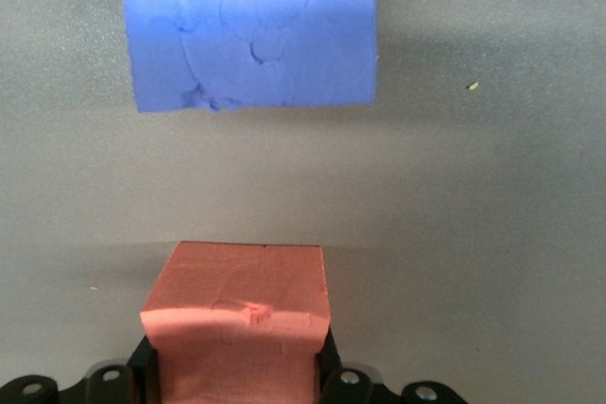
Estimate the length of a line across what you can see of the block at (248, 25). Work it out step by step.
Real size ≈ 5.9 cm
Edge pixels: (126, 25), (375, 25)
Size in pixels = 375 − 126 = 249 px
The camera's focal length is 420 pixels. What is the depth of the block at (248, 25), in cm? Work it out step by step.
Depth = focal length × real size ÷ size in pixels = 420 × 5.9 ÷ 249 = 10.0 cm
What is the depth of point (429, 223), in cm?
17.8
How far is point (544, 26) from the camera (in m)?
0.152
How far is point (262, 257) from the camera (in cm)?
17.1
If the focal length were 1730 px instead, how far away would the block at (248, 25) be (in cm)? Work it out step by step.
Depth = focal length × real size ÷ size in pixels = 1730 × 5.9 ÷ 249 = 41.0 cm
